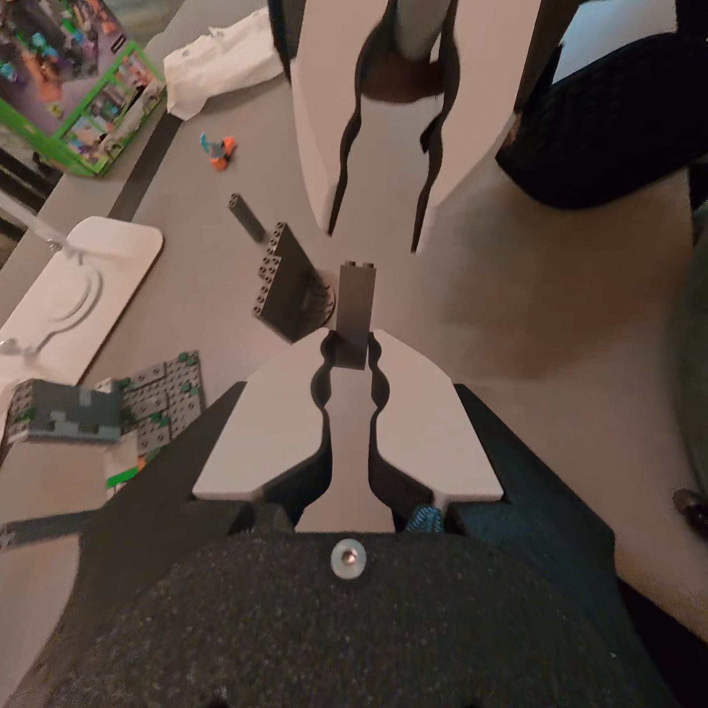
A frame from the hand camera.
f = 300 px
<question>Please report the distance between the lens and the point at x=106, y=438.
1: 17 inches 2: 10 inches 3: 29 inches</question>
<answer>2</answer>
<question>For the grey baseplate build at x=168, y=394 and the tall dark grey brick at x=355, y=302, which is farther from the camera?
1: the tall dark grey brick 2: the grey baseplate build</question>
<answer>2</answer>
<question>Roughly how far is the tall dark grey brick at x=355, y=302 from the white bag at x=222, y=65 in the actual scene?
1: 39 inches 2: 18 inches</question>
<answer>2</answer>
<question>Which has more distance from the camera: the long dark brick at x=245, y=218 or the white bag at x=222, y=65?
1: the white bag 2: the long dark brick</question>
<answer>1</answer>
